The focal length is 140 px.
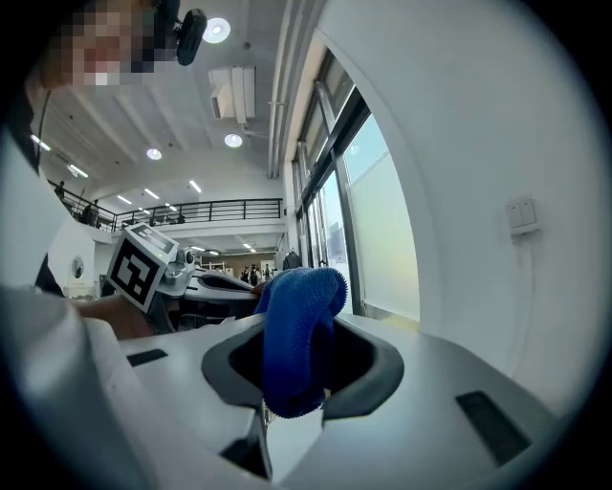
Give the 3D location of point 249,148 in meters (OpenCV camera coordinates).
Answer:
(-2.100, -3.439, 4.581)

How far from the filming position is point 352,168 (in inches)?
57.51

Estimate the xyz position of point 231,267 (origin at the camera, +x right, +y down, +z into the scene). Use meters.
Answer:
(-3.311, 1.140, 5.977)

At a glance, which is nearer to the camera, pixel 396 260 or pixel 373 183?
pixel 396 260

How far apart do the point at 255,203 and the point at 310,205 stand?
9.180ft

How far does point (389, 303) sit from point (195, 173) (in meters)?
6.526

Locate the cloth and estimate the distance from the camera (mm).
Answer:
[295,335], 61 mm

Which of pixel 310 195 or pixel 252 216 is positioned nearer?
pixel 310 195

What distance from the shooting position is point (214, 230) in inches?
171.12

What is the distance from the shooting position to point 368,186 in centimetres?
120.3

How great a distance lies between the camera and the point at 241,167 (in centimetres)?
478.4

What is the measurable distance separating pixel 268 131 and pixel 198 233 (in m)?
4.029

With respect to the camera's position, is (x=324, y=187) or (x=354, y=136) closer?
(x=354, y=136)

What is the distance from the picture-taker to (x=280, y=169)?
487.6 centimetres

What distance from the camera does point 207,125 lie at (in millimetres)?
3319

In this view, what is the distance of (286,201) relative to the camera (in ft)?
13.481

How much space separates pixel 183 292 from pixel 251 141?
5.698 m

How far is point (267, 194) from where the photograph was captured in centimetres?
504.1
